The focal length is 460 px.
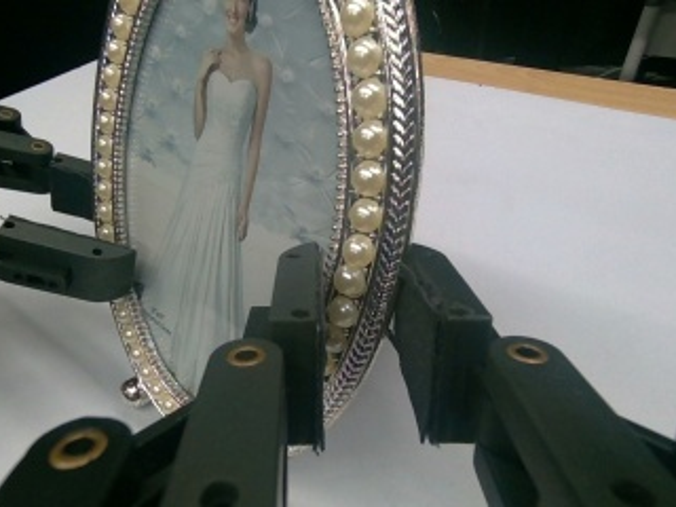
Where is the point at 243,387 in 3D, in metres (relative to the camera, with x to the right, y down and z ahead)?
(-0.013, 0.018, 0.062)

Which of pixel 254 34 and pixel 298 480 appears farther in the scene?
pixel 298 480

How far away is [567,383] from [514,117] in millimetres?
308

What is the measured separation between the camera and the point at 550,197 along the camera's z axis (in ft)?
0.866

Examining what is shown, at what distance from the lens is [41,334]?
21.1 centimetres

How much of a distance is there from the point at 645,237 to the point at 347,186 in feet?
0.692

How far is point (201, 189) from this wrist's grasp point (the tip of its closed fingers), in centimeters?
5.7

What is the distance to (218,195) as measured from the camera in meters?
0.130

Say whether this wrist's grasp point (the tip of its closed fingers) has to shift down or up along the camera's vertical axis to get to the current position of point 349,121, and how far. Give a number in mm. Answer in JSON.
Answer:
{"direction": "up", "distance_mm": 32}

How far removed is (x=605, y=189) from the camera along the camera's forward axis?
0.877ft

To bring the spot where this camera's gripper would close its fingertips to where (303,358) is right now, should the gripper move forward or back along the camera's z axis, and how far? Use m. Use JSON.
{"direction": "back", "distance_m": 0.039}

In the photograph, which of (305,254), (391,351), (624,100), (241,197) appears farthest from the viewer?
(624,100)

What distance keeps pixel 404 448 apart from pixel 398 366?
3.4 centimetres

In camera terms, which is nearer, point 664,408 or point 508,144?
point 664,408

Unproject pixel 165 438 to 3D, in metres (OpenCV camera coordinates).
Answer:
(-0.023, 0.025, 0.061)

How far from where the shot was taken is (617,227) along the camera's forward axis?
9.58 inches

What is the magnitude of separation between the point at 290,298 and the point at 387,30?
0.165ft

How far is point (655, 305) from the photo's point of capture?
8.08 inches

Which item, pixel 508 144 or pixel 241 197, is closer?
pixel 241 197

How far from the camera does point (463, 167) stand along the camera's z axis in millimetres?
292

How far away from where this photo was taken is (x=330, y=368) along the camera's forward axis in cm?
9.5

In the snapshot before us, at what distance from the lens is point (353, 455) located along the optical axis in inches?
6.43

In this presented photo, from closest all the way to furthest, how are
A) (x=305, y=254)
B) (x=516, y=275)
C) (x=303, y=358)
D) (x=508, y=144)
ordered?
(x=303, y=358), (x=305, y=254), (x=516, y=275), (x=508, y=144)

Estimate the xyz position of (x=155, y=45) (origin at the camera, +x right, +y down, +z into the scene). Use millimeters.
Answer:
(-57, -65, 140)

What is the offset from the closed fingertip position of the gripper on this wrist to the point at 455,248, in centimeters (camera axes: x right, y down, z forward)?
(5.6, -0.9, 12.6)

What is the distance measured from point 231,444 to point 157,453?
0.015 metres

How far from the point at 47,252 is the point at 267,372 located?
0.116 meters
